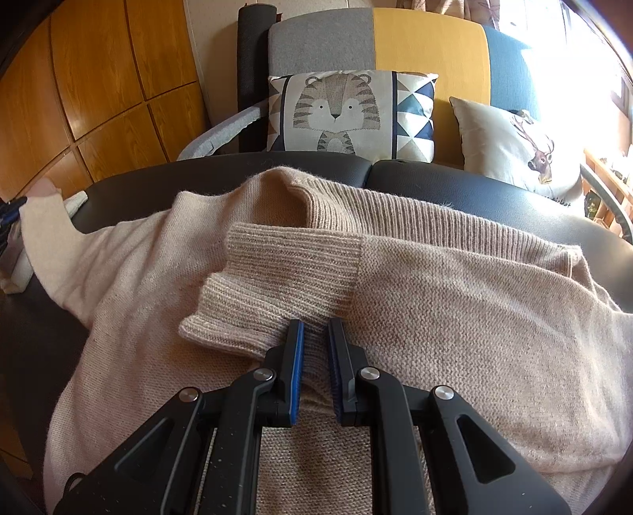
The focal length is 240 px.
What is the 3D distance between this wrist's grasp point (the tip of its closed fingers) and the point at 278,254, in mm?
46

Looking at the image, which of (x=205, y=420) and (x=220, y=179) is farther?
(x=220, y=179)

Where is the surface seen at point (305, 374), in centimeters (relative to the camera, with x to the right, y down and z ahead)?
(-0.3, 5.0, 10.3)

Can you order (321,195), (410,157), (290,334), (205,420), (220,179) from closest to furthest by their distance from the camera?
1. (205,420)
2. (290,334)
3. (321,195)
4. (220,179)
5. (410,157)

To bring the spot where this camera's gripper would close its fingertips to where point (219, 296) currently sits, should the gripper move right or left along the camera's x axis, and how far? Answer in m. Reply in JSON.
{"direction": "left", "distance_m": 0.049}

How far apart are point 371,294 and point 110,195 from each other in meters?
0.545

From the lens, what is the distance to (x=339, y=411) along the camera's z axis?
0.067 m

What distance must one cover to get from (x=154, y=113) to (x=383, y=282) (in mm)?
1177

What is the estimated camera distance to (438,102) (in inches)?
20.57

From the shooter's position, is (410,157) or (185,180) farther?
(410,157)

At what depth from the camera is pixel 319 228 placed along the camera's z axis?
0.444ft

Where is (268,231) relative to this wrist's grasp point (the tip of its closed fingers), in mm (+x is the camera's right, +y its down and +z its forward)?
(-26, -55, 6)

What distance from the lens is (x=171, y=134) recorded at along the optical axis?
88.7 centimetres

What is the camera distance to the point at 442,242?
0.142 metres

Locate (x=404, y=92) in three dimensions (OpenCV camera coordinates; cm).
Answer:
(24.2, -45.4, 48.9)

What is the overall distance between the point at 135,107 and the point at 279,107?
2.153 ft

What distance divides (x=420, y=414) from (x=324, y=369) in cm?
4.9

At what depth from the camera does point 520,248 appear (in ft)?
0.413

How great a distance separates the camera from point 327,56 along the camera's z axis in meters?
0.559

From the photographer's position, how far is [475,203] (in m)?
0.205

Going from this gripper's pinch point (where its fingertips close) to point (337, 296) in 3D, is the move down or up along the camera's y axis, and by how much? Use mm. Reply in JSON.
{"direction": "up", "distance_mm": 21}

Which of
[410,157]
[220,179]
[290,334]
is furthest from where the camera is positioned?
[410,157]

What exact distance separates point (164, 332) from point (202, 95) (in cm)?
136.4

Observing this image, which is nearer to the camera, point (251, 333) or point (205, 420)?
point (205, 420)

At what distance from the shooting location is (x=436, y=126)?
0.555 m

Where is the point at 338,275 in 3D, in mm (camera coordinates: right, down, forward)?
(13, 5, 124)

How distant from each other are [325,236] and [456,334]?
0.085 m
